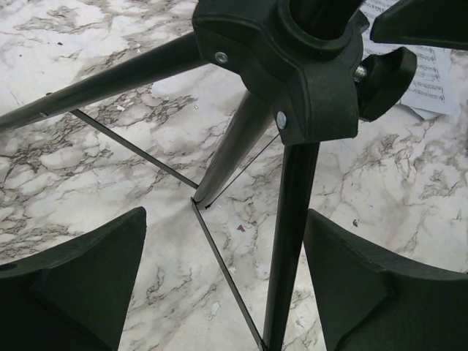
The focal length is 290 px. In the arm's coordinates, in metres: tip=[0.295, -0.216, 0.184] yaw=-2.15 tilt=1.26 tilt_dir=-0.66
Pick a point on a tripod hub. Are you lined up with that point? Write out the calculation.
Tripod hub: at (292, 66)
Where the gripper would land if it went straight down: (188, 254)
Error right in the picture ≈ 0.003 m
Error up in the picture ≈ 0.026 m
Picture right, in the arm's axes = (cos(yaw), sin(yaw)) = (cos(-2.15), sin(-2.15)) = (-0.547, -0.837)
Picture up, in the arm's axes = (-sin(yaw), cos(yaw)) = (0.837, -0.547)
Move = error right × picture right + error up × picture up = 0.003 × (-0.547, -0.837) + 0.026 × (0.837, -0.547) = (0.020, -0.017) m
New position = tip + move = (0.295, -0.216) + (0.020, -0.017) = (0.315, -0.233) m
Length of the move = √(0.020² + (-0.017)²) = 0.026 m
Lined up (within 0.02 m)? 0.026 ≥ 0.02, so no
